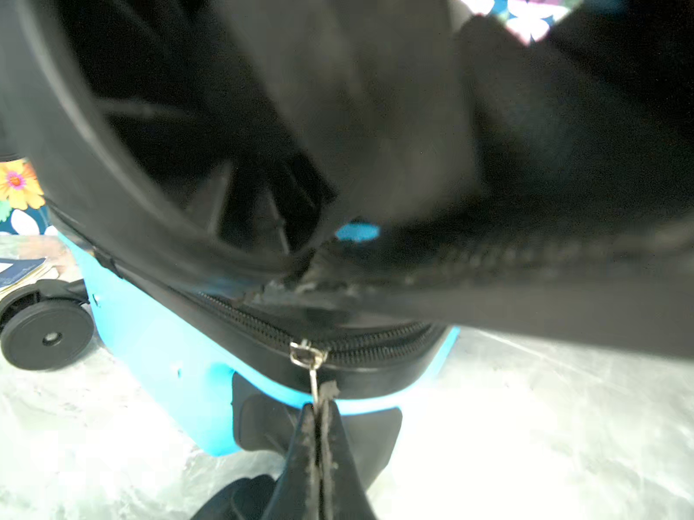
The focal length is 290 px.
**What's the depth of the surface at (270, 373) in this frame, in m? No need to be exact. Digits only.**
0.12

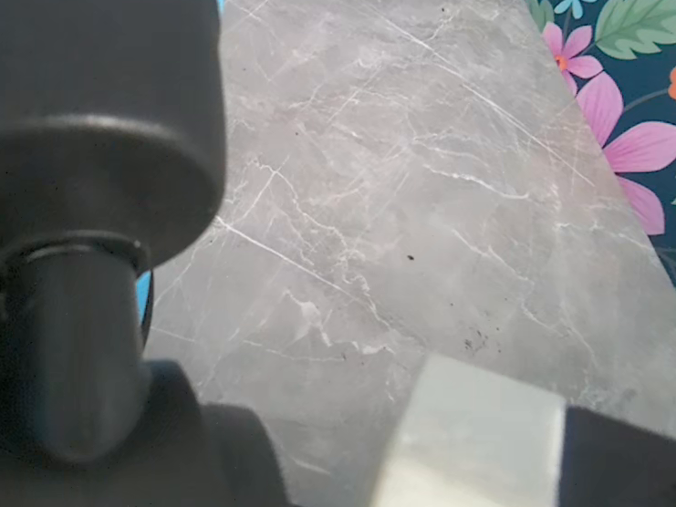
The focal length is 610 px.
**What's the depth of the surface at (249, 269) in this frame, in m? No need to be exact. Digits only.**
0.34

